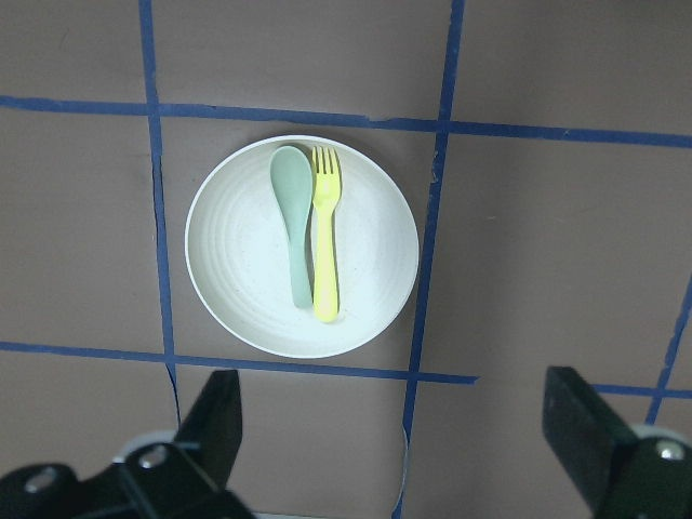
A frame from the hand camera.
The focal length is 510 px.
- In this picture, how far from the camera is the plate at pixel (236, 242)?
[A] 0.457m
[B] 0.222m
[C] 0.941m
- A
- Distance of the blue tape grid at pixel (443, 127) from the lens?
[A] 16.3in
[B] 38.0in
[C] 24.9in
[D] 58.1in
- A
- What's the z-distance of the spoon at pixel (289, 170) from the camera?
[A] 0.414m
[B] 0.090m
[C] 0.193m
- A
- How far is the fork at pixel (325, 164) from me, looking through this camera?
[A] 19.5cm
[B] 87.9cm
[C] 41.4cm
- C
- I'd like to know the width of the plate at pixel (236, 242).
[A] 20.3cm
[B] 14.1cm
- A
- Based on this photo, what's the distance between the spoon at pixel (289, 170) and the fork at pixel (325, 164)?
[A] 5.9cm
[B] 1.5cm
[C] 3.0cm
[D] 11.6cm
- C
